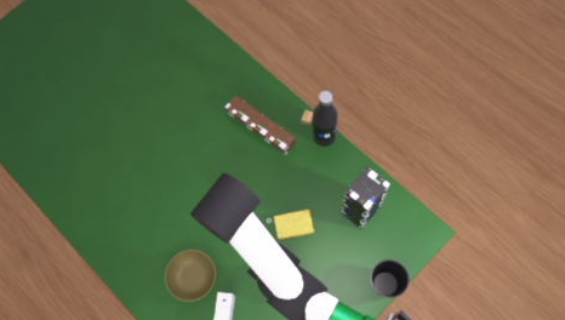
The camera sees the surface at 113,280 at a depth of one hundred forty-three centimetres.
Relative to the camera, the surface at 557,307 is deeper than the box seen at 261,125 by seventy centimetres.
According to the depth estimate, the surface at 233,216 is ninety-one centimetres from the camera.
